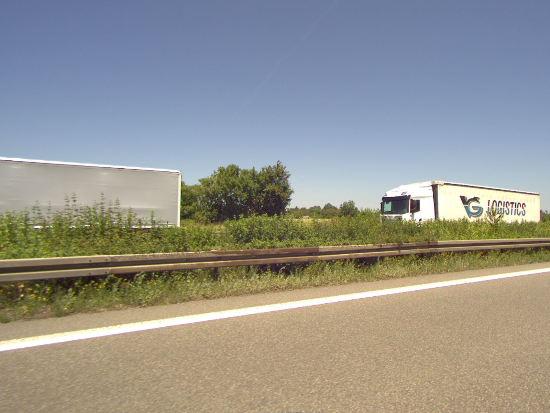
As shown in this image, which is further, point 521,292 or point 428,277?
point 428,277

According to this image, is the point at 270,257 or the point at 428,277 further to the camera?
the point at 428,277

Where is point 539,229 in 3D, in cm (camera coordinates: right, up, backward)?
(1014, -85, -1242)

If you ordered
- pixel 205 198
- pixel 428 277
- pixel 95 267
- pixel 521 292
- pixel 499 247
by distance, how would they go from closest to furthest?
pixel 95 267 < pixel 521 292 < pixel 428 277 < pixel 499 247 < pixel 205 198

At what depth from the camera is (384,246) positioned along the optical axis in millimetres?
8367

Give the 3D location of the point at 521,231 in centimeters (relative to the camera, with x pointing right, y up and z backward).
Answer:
(909, -88, -1197)

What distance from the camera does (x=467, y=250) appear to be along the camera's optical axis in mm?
10033

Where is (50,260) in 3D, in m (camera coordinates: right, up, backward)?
(-3.25, -0.76, -5.12)

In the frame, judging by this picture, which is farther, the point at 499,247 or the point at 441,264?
the point at 499,247

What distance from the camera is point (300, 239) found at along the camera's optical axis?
26.7ft

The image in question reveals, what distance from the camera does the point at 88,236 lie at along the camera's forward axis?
6.47 m

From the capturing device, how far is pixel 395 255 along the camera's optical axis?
8981 mm

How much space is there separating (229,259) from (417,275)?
4.33 meters

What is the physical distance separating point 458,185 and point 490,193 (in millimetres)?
4047

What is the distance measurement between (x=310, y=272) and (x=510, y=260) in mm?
7111

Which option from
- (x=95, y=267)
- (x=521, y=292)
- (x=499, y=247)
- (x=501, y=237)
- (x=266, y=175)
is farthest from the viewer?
(x=266, y=175)

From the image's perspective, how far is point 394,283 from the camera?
6.76 metres

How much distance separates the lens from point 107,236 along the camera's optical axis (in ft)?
21.6

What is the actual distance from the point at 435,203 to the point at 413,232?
13.0 metres

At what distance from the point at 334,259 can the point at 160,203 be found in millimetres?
12692

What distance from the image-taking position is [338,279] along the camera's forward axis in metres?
7.00

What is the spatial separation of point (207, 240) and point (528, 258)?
10174 mm

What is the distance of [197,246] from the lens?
7.04 meters
